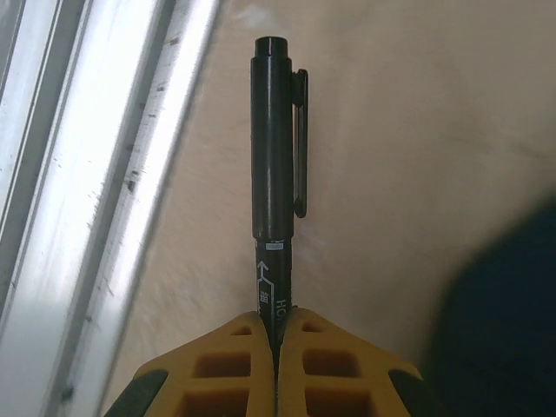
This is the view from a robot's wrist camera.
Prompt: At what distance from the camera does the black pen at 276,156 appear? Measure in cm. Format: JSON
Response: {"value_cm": 8.2}

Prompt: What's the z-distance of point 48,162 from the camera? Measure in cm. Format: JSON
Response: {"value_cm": 11.7}

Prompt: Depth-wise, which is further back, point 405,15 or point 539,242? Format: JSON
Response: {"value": "point 539,242"}

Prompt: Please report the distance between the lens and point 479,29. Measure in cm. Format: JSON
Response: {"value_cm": 13.0}

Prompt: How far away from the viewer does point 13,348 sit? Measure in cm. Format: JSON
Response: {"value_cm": 12.3}

